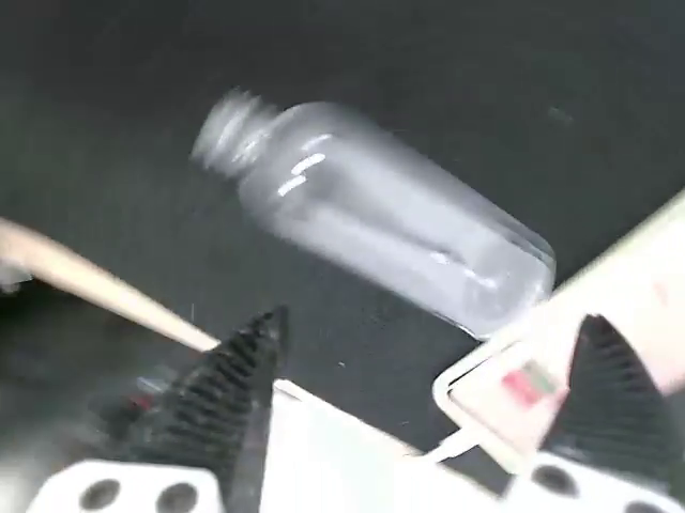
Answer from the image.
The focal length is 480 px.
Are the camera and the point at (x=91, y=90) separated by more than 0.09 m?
Yes.
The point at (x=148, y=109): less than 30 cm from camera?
Yes.
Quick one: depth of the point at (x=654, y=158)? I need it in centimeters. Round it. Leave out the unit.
18
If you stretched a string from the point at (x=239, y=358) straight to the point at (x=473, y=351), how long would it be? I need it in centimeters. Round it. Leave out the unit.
14
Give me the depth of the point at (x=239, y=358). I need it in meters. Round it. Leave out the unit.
0.11
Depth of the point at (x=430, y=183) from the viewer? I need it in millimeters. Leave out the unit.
174
